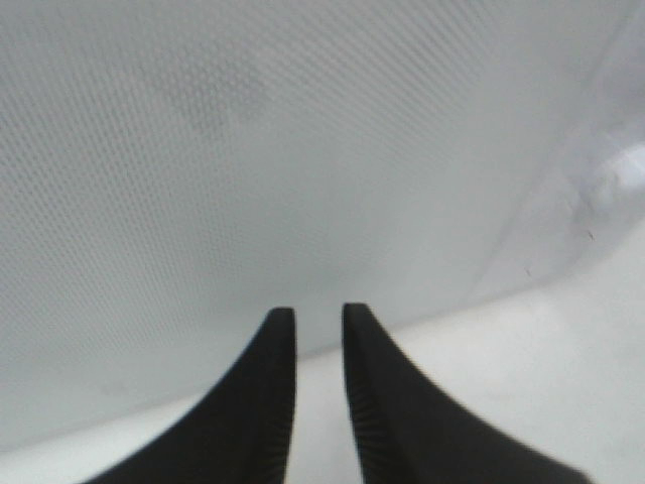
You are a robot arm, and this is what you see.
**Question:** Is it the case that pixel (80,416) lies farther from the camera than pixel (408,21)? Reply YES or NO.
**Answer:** YES

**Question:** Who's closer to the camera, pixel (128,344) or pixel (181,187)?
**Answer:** pixel (181,187)

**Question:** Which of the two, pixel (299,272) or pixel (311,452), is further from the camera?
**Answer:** pixel (311,452)

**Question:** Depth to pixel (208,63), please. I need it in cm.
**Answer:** 11 cm

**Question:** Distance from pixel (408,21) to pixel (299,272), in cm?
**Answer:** 10 cm

